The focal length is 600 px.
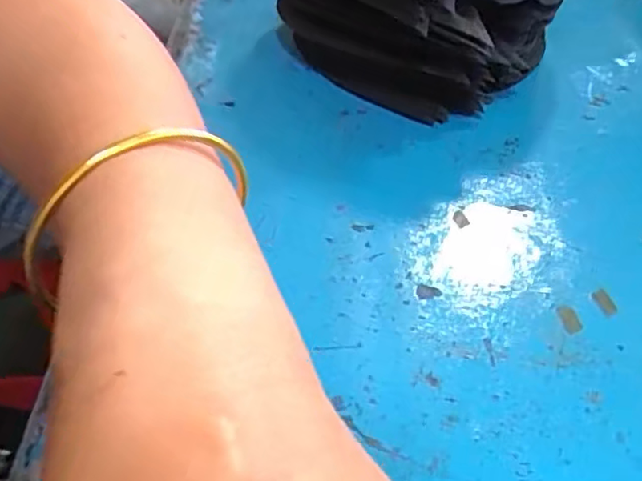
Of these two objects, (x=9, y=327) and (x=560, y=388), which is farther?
(x=9, y=327)

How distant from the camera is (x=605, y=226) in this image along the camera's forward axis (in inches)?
12.08

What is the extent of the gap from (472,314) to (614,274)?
7.6 cm

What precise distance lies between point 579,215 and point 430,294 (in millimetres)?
102

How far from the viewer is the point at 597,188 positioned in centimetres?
33.0

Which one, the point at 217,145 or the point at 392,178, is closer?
the point at 217,145

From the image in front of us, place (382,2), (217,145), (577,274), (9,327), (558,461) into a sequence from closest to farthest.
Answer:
1. (217,145)
2. (558,461)
3. (577,274)
4. (382,2)
5. (9,327)

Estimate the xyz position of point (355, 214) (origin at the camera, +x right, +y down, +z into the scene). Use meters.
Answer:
(0.019, -0.014, 0.322)

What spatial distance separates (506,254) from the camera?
0.973ft

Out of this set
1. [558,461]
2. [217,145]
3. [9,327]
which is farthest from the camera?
[9,327]

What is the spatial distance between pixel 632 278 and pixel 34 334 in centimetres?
125.2

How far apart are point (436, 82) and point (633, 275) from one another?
0.160 meters

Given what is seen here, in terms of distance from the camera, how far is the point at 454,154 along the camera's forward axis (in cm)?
35.4

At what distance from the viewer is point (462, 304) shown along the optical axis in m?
0.276

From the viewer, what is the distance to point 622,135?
0.365 meters

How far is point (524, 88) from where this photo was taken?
1.325 ft

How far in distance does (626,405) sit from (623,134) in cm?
20.1

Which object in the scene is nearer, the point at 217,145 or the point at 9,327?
the point at 217,145

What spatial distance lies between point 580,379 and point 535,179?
0.425 ft

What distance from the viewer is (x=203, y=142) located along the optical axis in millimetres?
162

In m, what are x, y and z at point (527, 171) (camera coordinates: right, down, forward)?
(0.121, -0.040, 0.342)

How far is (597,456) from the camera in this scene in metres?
0.225

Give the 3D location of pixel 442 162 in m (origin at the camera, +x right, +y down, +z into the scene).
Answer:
(0.072, -0.047, 0.351)
